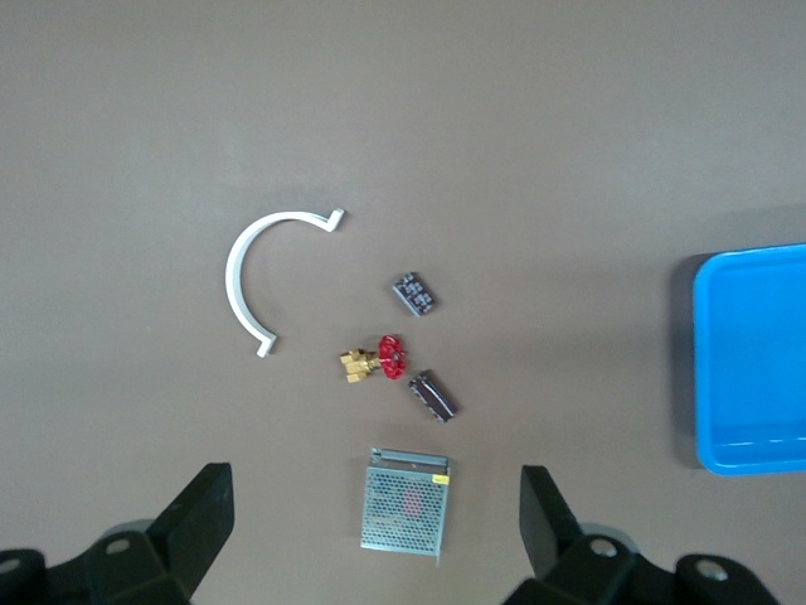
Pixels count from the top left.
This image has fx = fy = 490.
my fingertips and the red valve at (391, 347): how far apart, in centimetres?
39.5 cm
